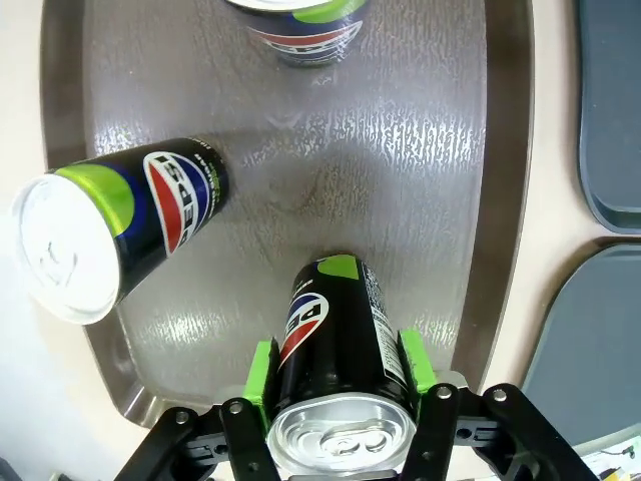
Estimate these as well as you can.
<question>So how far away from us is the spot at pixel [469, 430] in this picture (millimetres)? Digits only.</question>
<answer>98</answer>
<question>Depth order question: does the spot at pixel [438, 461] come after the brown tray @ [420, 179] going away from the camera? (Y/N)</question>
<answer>N</answer>
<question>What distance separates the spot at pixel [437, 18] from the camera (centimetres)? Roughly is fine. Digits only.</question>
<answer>17</answer>
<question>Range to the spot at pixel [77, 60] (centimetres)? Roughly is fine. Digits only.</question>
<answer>17</answer>
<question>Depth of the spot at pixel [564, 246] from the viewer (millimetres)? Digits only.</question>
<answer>217</answer>
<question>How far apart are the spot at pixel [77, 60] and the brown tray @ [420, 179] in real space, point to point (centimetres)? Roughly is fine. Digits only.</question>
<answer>23</answer>
